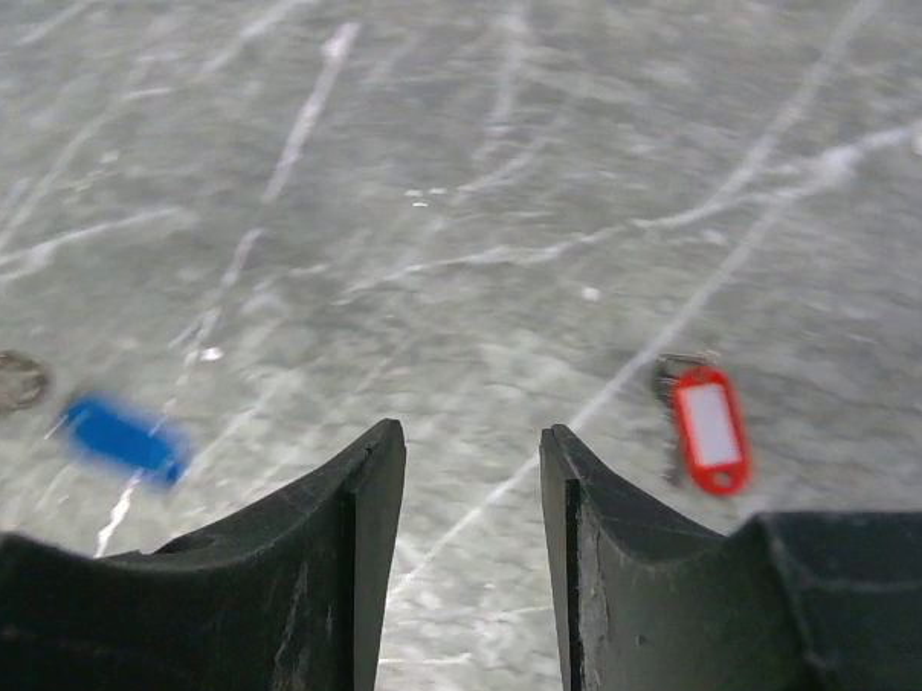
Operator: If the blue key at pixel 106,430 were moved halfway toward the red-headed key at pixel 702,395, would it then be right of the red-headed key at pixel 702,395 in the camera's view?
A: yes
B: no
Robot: B
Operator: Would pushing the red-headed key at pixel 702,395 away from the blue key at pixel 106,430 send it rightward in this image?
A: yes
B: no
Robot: A
